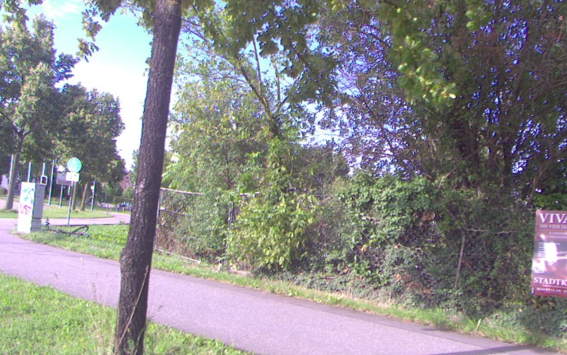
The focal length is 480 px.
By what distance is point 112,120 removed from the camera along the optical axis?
3723cm

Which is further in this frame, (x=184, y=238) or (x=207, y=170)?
(x=184, y=238)

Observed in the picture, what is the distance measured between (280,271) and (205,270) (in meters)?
1.72

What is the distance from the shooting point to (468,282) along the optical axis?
7.07 m

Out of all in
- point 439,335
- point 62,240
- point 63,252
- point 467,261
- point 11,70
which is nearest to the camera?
point 439,335

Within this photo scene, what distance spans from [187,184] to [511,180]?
891 centimetres

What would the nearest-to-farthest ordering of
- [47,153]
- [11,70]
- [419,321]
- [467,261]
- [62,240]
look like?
[419,321] < [467,261] < [62,240] < [11,70] < [47,153]

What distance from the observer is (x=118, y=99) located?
125ft

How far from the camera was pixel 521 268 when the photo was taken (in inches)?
269

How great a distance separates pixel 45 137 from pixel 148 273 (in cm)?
2799

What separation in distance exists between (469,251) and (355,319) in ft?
7.21

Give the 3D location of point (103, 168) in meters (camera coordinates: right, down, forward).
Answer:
(-13.12, -0.50, 36.79)

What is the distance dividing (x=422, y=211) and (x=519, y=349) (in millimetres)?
2668

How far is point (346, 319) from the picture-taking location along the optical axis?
674 centimetres

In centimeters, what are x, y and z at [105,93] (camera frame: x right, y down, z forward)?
(-1307, -580, 3772)

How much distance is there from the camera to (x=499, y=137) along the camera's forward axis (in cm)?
733

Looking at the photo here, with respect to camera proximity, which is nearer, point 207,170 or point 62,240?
point 207,170

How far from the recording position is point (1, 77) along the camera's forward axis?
82.8 feet

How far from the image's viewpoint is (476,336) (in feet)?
20.6

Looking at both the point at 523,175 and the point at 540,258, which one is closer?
the point at 540,258

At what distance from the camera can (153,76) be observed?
3850 millimetres

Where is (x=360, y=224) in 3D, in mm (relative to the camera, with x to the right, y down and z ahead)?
(1339, 783, 8239)

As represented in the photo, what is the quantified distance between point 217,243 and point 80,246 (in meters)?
3.49
